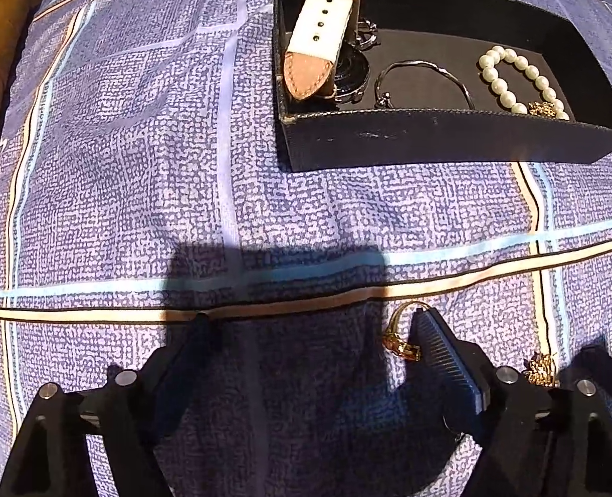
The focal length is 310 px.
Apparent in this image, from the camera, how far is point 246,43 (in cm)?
14.0

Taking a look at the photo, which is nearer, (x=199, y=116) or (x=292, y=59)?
(x=292, y=59)

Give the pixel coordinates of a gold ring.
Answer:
(401,337)

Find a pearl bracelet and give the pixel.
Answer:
(519,79)

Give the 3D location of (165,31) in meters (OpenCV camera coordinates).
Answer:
(-0.093, -0.138, 0.147)

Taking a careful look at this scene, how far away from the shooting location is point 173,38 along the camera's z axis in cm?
14.6

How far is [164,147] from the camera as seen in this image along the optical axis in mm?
128

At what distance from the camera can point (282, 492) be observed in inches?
3.90

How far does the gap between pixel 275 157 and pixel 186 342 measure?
84 millimetres

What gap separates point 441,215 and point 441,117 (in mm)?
46

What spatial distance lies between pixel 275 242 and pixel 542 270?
0.129 m

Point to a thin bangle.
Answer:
(424,79)

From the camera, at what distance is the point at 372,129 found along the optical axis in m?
0.101

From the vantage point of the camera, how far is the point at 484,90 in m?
0.138

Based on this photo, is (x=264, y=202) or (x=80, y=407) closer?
(x=80, y=407)

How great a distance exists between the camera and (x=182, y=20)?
0.149 meters

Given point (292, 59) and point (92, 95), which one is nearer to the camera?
point (292, 59)

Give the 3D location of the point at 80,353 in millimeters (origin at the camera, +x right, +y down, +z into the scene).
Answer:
(-108, 52, 112)

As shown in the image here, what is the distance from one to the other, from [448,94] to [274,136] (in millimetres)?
96

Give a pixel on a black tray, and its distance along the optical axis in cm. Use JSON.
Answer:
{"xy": [444, 141], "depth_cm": 11.0}

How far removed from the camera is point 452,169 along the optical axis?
0.427ft

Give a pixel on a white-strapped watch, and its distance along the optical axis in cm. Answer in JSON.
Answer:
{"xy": [323, 29], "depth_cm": 8.4}
